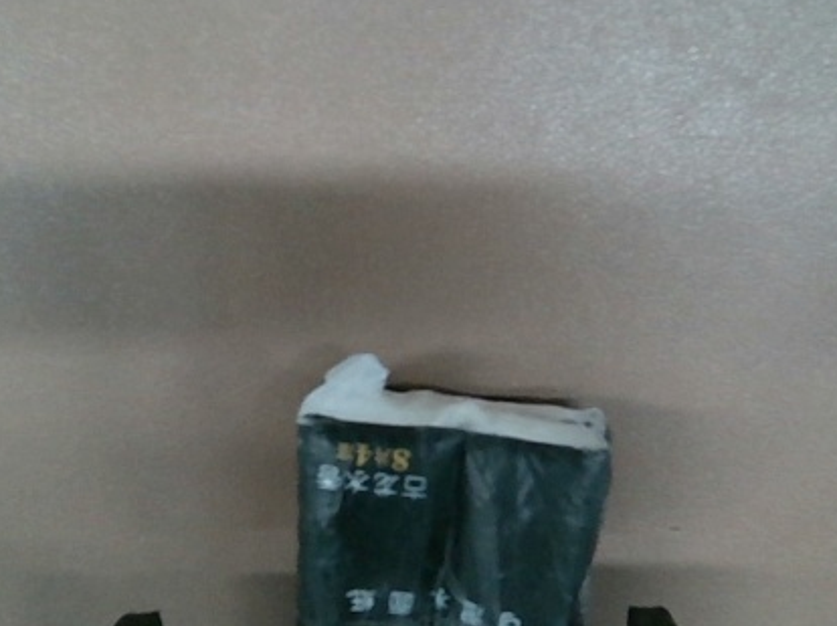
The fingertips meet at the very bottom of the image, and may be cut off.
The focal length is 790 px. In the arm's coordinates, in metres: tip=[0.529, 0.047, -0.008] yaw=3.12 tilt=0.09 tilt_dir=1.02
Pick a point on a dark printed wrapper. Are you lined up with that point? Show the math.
Dark printed wrapper: pixel (451, 610)
Spot straight below the gripper: (397, 624)
Gap right in the image ≈ 0.013 m
Gap up in the image ≈ 0.022 m
Image right, in the arm's axes = (cos(yaw), sin(yaw)) = (cos(3.12), sin(3.12)) = (-1.000, 0.022)
Image up, in the arm's axes = (-sin(yaw), cos(yaw)) = (-0.022, -1.000)
Move = gap right · image right + gap up · image up = 0.013 · (-1.000, 0.022) + 0.022 · (-0.022, -1.000) = (-0.013, -0.022) m
Goal = tip + move = (0.529, 0.047) + (-0.013, -0.022) = (0.516, 0.025) m
Distance to move = √((-0.013)² + (-0.022)²) = 0.026 m
Lined up (within 0.02 m)? 0.026 ≥ 0.02, so no
